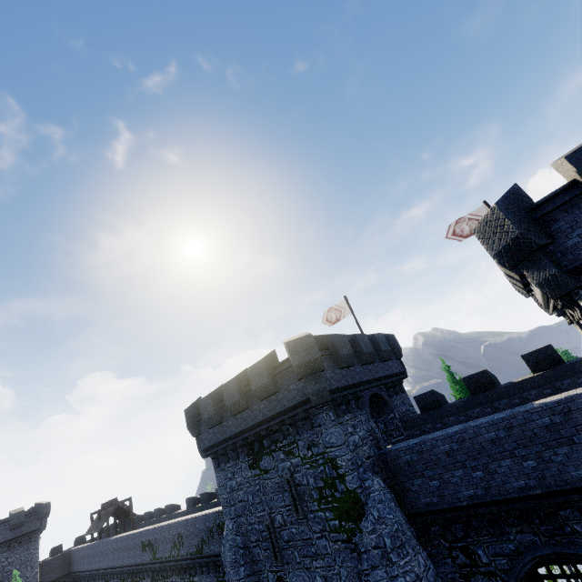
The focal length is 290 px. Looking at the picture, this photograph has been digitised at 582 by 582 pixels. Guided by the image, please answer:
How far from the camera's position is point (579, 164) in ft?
25.7

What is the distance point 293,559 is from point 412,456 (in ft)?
24.2

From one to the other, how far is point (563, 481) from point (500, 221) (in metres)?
9.24

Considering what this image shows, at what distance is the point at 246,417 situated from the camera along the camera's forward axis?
1598 cm

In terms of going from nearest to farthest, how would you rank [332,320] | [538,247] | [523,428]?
[538,247], [523,428], [332,320]

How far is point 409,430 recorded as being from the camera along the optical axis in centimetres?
1688

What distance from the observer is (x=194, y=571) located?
2297cm

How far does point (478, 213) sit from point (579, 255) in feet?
37.1

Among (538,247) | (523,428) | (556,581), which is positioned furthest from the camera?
(556,581)

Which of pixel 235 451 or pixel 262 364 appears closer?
pixel 262 364

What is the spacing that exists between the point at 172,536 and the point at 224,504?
42.6 ft

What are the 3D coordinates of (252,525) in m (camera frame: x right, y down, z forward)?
(-2.06, 12.47, 15.50)

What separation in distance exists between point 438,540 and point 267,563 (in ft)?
27.2

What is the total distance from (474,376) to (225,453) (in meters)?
14.8

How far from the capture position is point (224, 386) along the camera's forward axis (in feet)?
55.0

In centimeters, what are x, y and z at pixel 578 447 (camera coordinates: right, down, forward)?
(976, 532, 987)

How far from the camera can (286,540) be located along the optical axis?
13.9 meters

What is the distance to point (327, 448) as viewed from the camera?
13031mm

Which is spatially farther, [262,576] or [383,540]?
[262,576]

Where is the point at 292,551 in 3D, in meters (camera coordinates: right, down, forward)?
(0.06, 12.23, 13.66)

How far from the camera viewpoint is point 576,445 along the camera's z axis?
9906 millimetres

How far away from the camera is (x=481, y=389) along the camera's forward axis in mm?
15352

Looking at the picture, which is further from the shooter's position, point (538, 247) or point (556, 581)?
point (556, 581)
